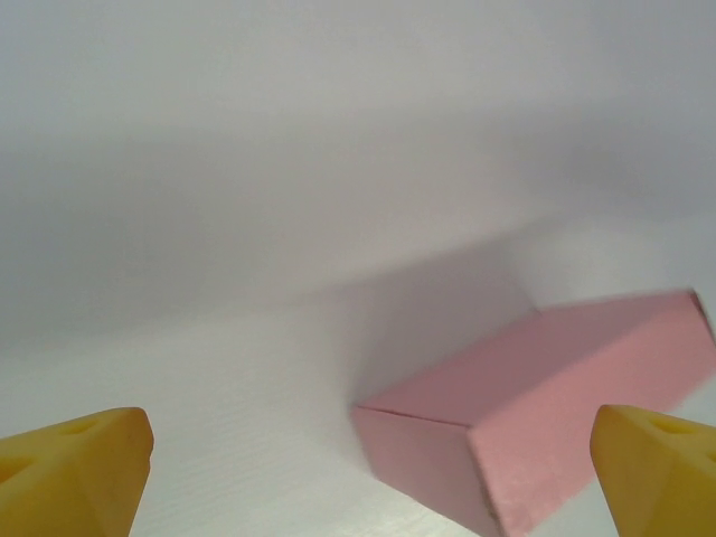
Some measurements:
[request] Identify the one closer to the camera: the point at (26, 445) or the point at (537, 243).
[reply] That would be the point at (26, 445).
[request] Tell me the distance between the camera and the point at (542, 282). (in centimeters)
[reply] The point at (542, 282) sits about 30.0cm away.
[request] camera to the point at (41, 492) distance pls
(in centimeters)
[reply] About 6.5cm.
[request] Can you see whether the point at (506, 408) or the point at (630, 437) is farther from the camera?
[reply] I'd go with the point at (506, 408).
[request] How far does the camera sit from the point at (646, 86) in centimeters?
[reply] Its depth is about 40.3cm.
